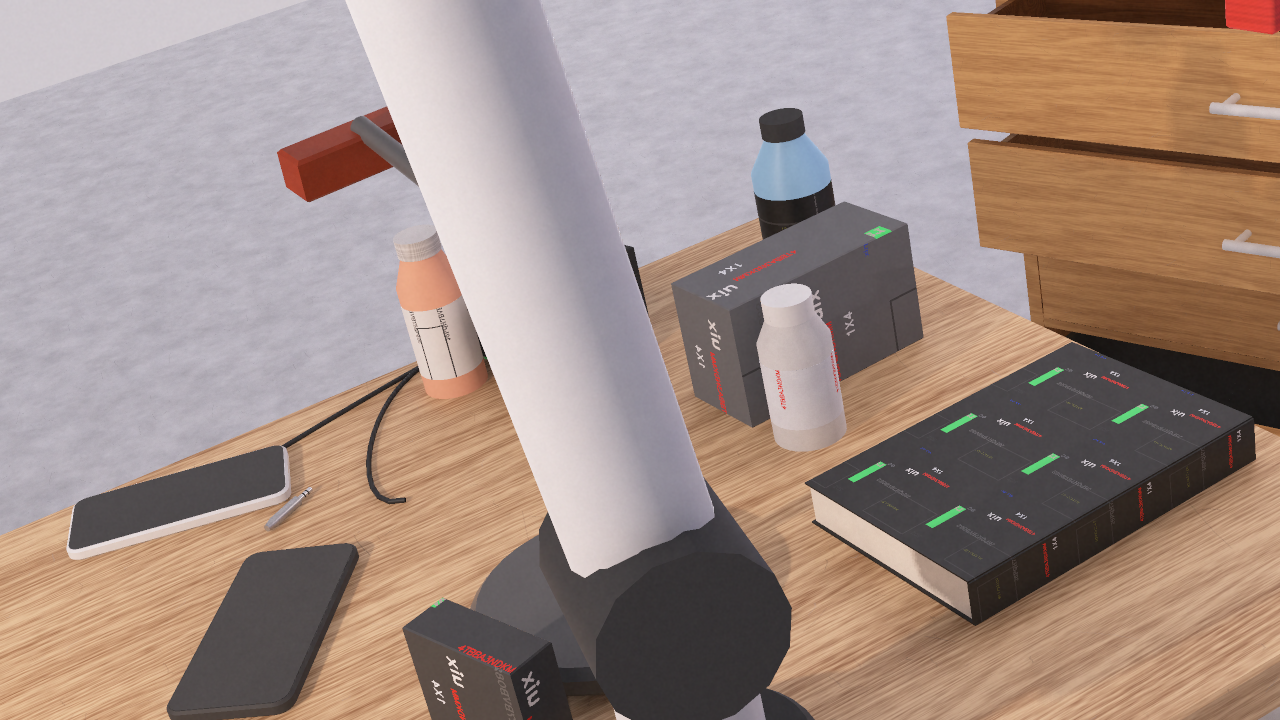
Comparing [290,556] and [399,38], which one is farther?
[290,556]

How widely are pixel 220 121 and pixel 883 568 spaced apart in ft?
12.791

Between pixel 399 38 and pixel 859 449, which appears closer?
pixel 399 38

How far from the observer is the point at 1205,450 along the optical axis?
0.938 meters

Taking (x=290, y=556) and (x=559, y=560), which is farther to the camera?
(x=290, y=556)

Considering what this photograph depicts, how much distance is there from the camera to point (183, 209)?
404.5 centimetres

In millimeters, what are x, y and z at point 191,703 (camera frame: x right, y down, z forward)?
(-238, 182, 947)

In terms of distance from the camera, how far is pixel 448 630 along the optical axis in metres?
0.849

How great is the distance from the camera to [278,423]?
4.050 ft

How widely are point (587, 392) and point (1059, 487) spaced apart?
361 millimetres

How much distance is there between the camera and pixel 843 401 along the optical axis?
1106 millimetres

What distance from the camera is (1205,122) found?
172.6 cm

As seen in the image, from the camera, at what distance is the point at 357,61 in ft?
15.783

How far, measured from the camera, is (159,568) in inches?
43.06

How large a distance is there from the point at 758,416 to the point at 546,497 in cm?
40.7

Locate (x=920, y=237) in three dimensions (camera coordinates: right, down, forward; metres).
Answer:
(0.495, -0.216, 3.144)

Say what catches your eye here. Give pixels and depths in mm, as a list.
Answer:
- bottle (799, 371): 1037 mm
- book (1029, 478): 942 mm

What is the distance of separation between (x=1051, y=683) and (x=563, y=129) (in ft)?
1.255
